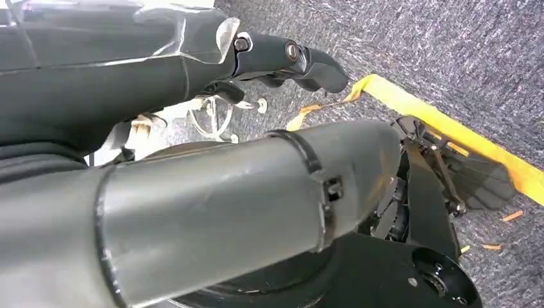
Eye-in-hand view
<question>What depth would a depth sensor at the camera report for the point at (x=378, y=40), in centimeters? Round it. Digits only.</question>
<answer>62</answer>
<question>Could you tell me how far apart the point at (x=437, y=47) and the point at (x=402, y=23) really are, in centimeters? Round it. Digits only.</question>
<answer>9</answer>
<question>depth of the point at (x=543, y=149)
Report lengths in centimeters. Round it. Digits only.</question>
<answer>48</answer>
<question>From the camera, how far is the point at (x=437, y=47), in centimeters? Round it. Digits only.</question>
<answer>55</answer>
